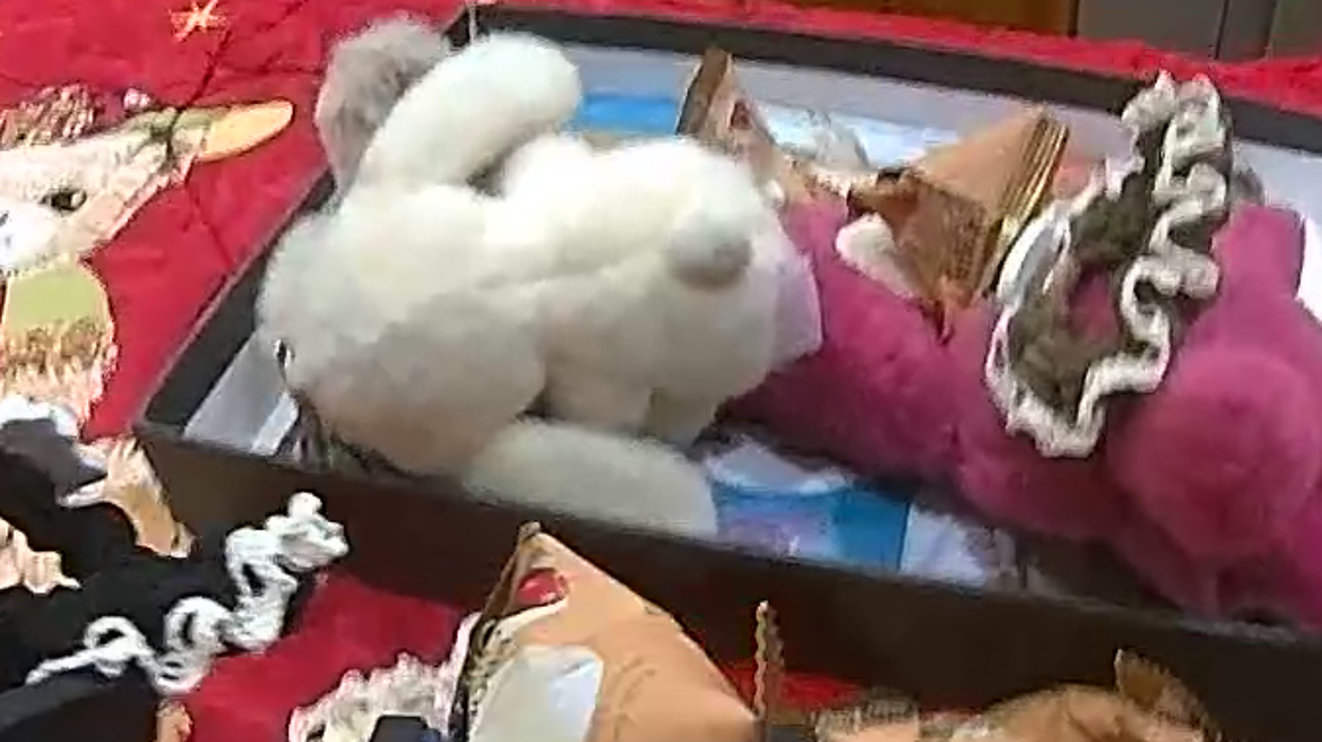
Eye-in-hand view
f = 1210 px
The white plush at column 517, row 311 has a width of 98 millimetres.
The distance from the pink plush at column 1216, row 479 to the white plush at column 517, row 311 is 127 millimetres.
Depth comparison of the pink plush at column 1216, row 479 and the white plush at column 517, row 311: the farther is the white plush.
